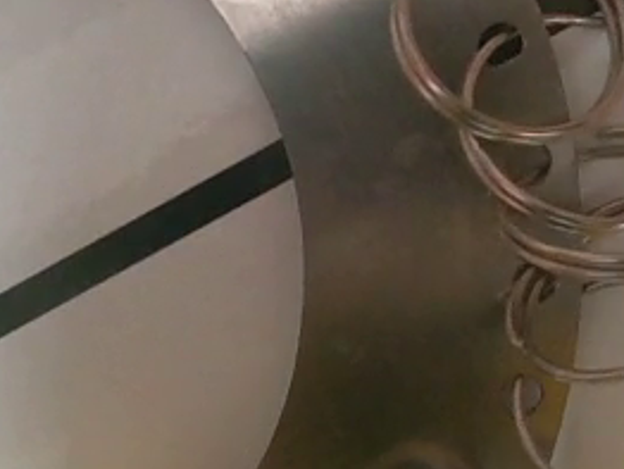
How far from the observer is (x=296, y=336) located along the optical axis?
97 mm

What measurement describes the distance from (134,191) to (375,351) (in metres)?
0.029

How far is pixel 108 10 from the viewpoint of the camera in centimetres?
9.4

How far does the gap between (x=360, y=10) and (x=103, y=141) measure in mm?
29

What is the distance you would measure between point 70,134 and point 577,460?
61mm

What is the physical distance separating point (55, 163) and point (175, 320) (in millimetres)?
20

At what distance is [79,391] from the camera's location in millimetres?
99

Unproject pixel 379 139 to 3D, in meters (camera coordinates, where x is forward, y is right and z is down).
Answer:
(0.093, 0.007, -0.009)

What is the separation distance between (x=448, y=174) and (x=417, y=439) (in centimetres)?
2.7

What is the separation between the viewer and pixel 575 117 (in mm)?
92

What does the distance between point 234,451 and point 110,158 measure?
33mm

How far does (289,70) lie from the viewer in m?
0.093

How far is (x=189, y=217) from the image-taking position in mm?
96

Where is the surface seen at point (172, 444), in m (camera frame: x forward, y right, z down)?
(0.099, -0.014, 0.022)

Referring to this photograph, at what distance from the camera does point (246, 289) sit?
9.6cm

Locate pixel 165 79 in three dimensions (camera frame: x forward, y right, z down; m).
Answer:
(0.095, -0.015, -0.016)

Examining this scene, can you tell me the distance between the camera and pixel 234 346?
9.7 cm

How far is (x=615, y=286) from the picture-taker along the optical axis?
94 millimetres
